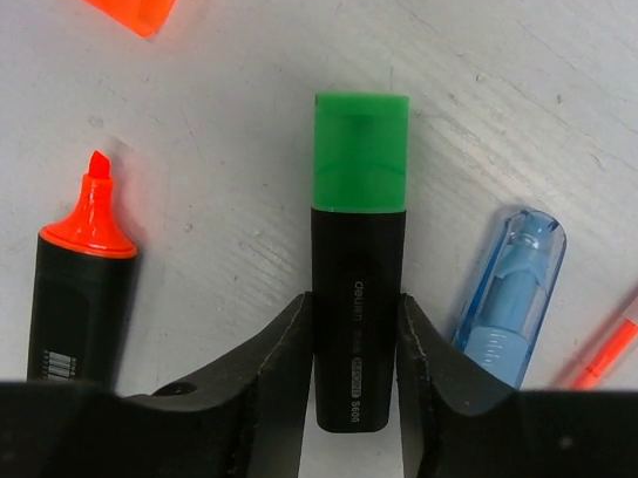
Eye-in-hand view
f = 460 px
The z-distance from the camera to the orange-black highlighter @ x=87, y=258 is 13.1cm.
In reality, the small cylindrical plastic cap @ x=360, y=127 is 2.5cm wide.
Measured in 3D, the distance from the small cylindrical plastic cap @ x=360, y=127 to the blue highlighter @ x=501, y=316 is 7.0cm.
